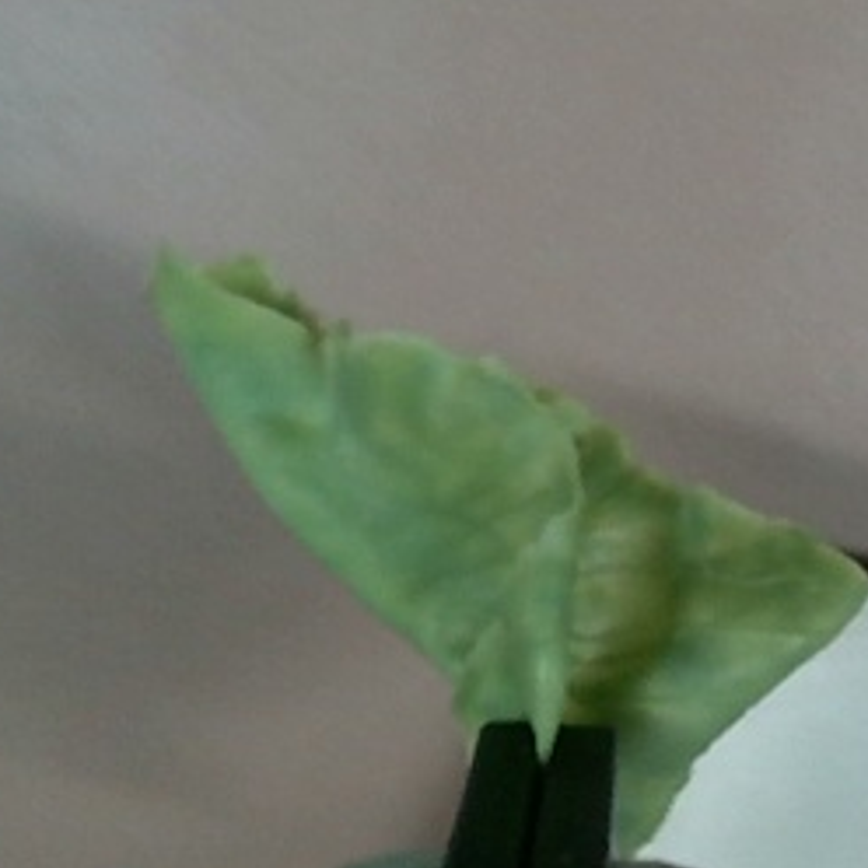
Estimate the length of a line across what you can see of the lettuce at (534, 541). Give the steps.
True size ≈ 8.7 cm
Edges: (199, 267), (743, 713)
Apparent size = √((743 − 199)² + (713 − 267)²) = 703 px
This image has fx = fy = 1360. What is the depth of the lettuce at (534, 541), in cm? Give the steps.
Distance from the camera = focal length × true size ÷ apparent size = 1360 × 8.7 ÷ 703 = 16.8 cm
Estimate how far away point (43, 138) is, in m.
0.299
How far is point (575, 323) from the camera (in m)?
0.310
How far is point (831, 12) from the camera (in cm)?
31.1
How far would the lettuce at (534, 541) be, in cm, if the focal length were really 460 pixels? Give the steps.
Distance from the camera = focal length × true size ÷ apparent size = 460 × 8.7 ÷ 703 = 5.7 cm
